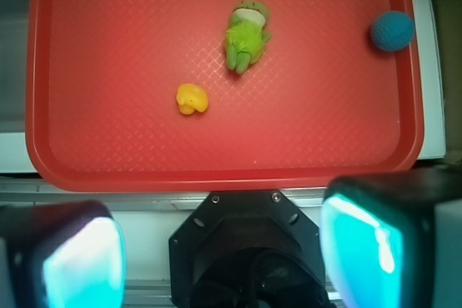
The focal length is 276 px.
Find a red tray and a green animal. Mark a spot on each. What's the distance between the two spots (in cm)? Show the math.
Red tray: pixel (55, 158), depth ≈ 27.7 cm
Green animal: pixel (246, 37), depth ≈ 25.5 cm
Difference across the image ≈ 22.7 cm
Depth difference = 27.7 - 25.5 = 2.2 cm
Straight-line distance = √(difference across the image² + depth difference²) = √(22.7² + 2.2²) = 22.8 cm
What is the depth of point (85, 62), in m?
0.28
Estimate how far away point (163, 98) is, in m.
0.28
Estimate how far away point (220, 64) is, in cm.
28.8
